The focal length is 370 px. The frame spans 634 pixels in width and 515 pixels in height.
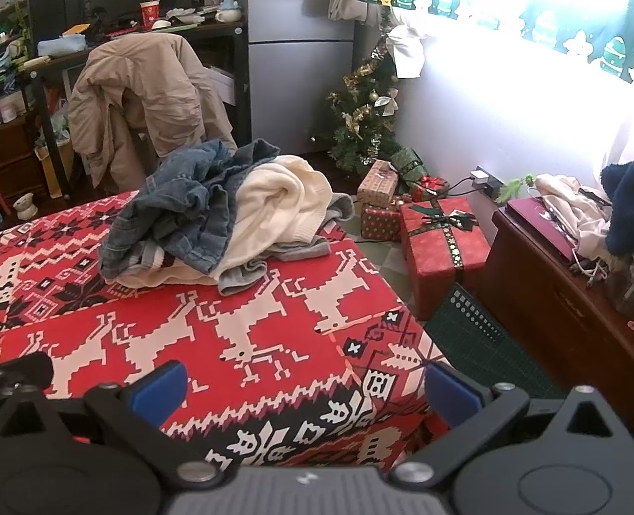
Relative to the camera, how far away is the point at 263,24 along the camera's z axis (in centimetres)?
136.2

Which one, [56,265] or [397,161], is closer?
[56,265]

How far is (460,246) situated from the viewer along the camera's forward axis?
38.73 inches

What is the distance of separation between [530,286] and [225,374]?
1.872 ft

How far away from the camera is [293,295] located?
0.456m

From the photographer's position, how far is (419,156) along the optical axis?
1448 millimetres

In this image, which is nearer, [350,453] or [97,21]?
[350,453]

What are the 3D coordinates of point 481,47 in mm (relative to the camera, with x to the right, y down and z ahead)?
(515, -661, 936)

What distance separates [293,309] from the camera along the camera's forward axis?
0.439m

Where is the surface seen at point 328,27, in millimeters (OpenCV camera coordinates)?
(62, -1059, 1466)

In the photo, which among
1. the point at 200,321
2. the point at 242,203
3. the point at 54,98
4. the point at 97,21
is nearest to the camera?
the point at 200,321

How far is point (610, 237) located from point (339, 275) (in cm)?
48.0

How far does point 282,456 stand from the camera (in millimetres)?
315

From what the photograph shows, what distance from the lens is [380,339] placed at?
1.342 feet

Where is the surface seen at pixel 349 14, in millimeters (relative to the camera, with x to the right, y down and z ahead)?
(141, -1007, 1290)

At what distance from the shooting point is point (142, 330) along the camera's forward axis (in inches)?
16.17

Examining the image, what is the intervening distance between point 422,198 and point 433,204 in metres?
0.118

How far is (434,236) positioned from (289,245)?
657 mm

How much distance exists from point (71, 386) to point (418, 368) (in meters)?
0.399

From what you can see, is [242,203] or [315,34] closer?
[242,203]

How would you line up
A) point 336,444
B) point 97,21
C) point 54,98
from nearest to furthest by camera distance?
point 336,444, point 97,21, point 54,98

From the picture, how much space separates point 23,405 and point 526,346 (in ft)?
2.662

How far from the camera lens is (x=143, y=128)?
1.116 m
